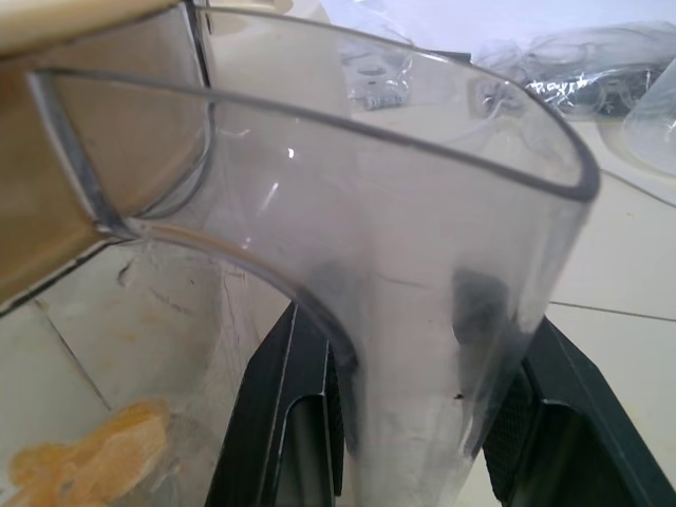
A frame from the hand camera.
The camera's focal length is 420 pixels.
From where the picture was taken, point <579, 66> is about 15.9 in away.
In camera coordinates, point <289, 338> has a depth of 2.8 in.
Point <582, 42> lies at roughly 16.6 in from the camera.
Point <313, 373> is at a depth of 2.6 in.
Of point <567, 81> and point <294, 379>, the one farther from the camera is point <567, 81>.
